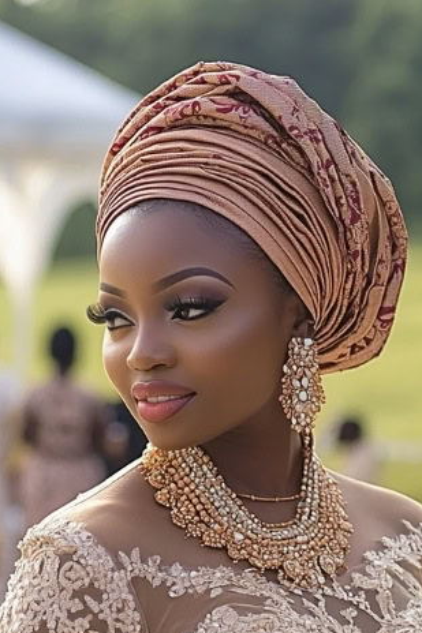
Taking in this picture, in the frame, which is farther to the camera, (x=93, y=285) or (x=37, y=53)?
(x=93, y=285)

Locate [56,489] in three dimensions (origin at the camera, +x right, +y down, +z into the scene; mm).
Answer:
(-744, 832, 8101)

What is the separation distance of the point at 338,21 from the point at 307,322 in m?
30.9

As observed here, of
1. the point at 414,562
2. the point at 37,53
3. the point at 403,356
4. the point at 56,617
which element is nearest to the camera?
the point at 56,617

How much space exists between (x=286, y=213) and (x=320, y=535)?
40 cm

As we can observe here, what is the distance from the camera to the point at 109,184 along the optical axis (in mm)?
1913

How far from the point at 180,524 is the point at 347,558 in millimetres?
241

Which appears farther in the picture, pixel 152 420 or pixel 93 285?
pixel 93 285

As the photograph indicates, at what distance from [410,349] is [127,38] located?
956cm

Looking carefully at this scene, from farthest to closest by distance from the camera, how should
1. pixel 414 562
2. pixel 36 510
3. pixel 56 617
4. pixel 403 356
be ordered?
pixel 403 356
pixel 36 510
pixel 414 562
pixel 56 617

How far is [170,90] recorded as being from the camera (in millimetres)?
1932

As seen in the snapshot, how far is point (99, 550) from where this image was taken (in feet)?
5.73

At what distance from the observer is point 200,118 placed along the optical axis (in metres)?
1.87

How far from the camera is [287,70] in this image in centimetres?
3093

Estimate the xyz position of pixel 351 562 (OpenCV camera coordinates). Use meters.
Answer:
(0.17, 0.29, 1.98)

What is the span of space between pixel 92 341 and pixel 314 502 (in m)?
29.8

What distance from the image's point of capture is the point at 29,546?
175 cm

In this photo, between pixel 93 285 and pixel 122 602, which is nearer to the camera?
pixel 122 602

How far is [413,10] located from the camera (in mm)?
30070

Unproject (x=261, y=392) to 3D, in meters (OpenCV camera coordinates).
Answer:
(0.06, 0.08, 1.86)

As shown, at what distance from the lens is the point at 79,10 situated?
35.8m

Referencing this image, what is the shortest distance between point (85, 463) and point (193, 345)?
6431 mm

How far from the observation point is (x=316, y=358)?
6.39 ft
